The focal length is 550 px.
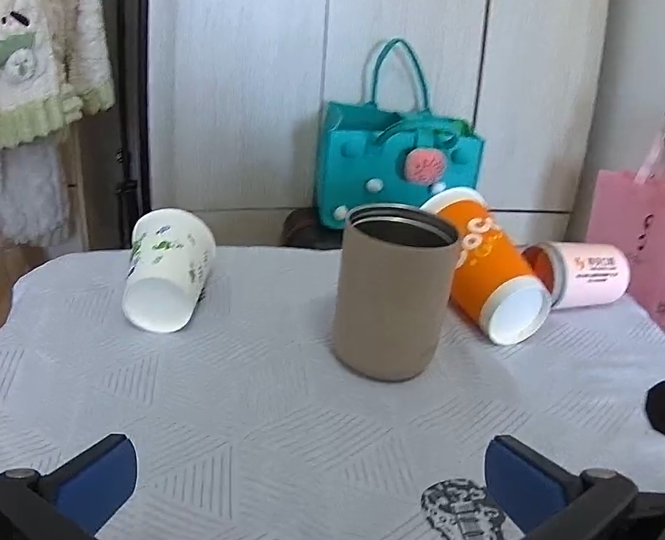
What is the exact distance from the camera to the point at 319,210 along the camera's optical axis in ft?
3.39

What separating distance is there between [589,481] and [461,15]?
3.793 feet

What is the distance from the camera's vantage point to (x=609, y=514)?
0.08 meters

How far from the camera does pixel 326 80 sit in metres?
1.07

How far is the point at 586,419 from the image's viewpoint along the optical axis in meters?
0.35

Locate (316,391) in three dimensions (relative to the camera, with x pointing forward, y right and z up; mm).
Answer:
(355, -10, -80)

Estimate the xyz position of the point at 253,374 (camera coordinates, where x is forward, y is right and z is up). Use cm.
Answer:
(36.3, -5.4, -7.1)

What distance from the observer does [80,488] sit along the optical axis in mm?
102

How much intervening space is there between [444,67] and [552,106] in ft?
1.02

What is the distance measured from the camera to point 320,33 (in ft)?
3.34

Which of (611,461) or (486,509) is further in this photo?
(611,461)

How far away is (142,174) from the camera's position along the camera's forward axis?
1.04 metres

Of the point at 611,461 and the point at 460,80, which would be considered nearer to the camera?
the point at 611,461

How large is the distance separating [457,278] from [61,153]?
0.96m

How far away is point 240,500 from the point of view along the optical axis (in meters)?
0.26

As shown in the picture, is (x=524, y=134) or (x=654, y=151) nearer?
(x=654, y=151)

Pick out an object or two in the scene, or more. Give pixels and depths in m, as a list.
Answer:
- pink cup (587, 272): 0.470 m
- pink paper bag (653, 242): 0.971 m
- teal bag (397, 161): 0.960 m
- rack (134, 44): 0.925 m
- grey patterned cloth (270, 432): 0.315 m
- orange paper cup (496, 278): 0.416 m

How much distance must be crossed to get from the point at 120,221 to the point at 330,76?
675 millimetres
